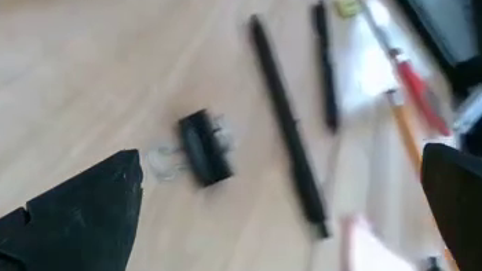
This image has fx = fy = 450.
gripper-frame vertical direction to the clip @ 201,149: down
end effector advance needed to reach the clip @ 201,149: 8 centimetres
